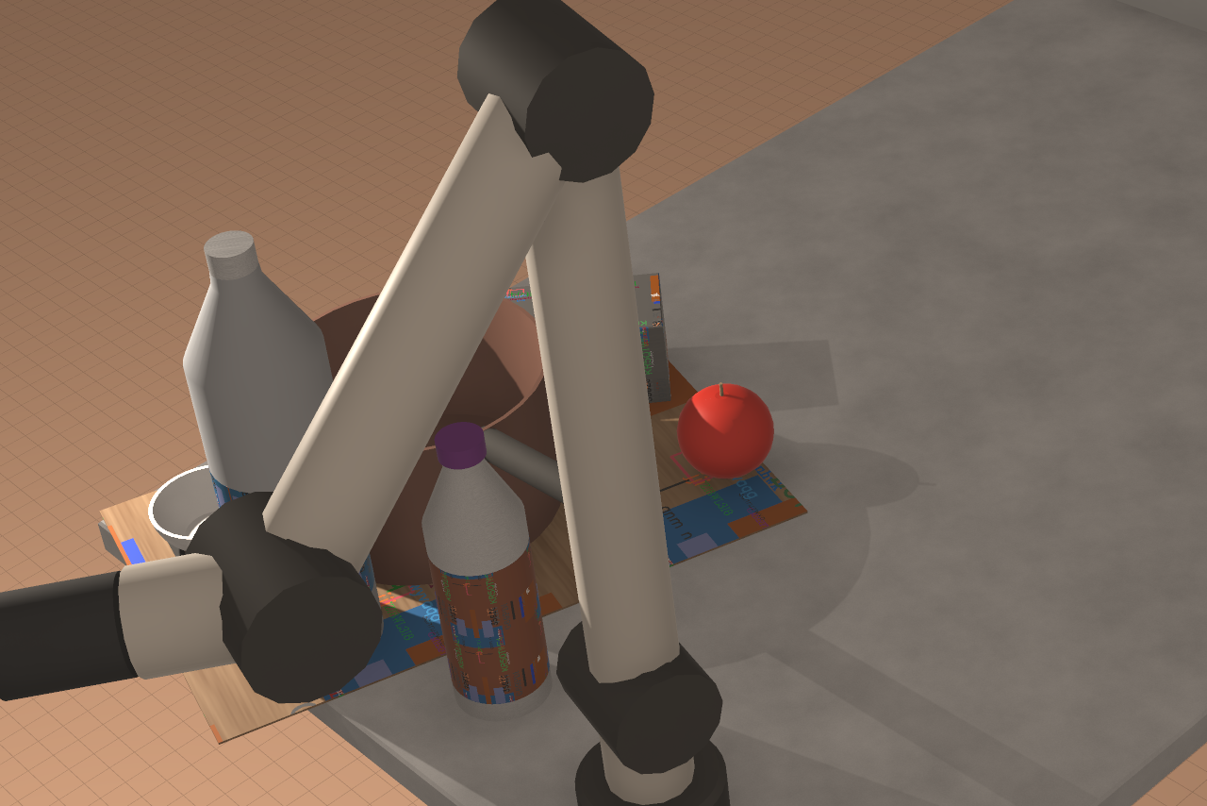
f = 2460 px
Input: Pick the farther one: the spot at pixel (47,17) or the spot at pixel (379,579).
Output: The spot at pixel (47,17)
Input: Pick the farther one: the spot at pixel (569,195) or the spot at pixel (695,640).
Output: The spot at pixel (695,640)
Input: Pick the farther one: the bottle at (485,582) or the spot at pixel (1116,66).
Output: The spot at pixel (1116,66)
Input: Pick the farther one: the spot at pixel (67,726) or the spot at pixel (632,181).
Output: The spot at pixel (632,181)
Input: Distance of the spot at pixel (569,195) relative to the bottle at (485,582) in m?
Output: 0.37 m
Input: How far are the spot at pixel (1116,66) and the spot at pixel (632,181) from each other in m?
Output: 1.49 m
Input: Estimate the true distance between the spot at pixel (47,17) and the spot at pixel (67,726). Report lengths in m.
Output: 1.83 m
